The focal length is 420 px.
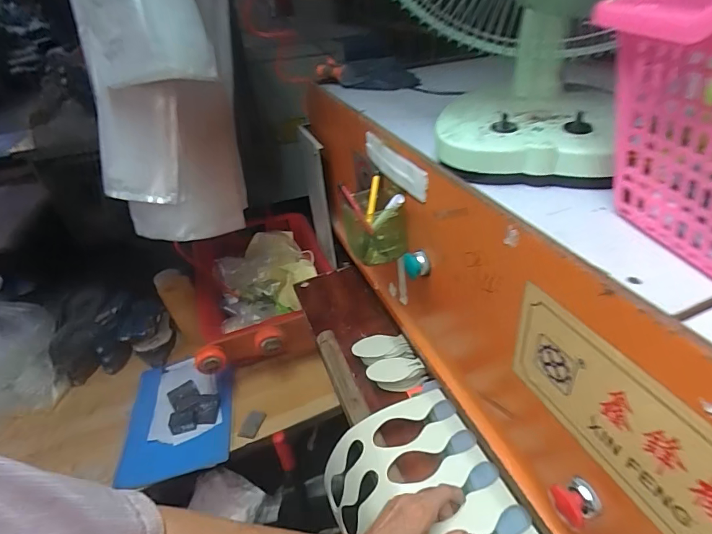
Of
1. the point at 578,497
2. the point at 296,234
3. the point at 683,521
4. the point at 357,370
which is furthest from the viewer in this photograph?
the point at 296,234

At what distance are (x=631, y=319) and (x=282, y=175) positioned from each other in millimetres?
1428

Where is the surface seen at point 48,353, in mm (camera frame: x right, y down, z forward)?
(-801, 226, 1135)

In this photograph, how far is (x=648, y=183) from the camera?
31.3 centimetres

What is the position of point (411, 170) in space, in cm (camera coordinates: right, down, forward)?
(7.1, -12.1, 52.0)

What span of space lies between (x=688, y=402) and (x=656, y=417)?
3.4 cm

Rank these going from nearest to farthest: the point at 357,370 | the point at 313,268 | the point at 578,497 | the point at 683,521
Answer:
the point at 683,521 → the point at 578,497 → the point at 357,370 → the point at 313,268

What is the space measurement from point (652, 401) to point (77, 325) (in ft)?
4.39

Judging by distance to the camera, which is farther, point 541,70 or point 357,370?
point 357,370

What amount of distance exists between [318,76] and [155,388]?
831 mm

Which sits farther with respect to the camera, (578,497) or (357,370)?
(357,370)

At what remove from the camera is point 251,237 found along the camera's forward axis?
137.2cm

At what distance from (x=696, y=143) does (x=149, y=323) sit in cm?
119.6

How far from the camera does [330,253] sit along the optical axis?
3.573 ft

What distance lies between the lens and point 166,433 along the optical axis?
0.95 meters

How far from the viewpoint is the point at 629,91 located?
30.3cm

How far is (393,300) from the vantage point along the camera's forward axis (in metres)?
0.76

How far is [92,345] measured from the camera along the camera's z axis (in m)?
1.09

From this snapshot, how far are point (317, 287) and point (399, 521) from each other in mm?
611

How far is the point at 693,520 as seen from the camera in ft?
0.87

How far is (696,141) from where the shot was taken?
0.26 m

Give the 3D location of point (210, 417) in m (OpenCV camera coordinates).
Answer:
(-0.328, 0.342, 0.962)

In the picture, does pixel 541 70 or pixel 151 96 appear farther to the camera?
pixel 151 96
